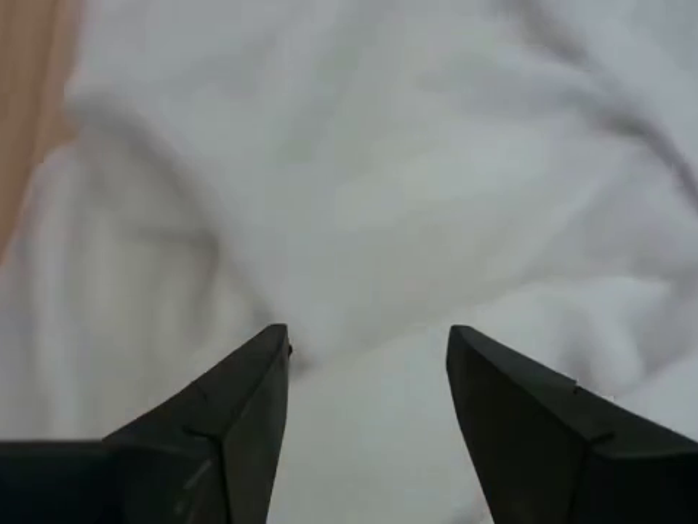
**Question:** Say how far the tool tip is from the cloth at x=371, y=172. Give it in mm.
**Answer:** Roughly 174 mm

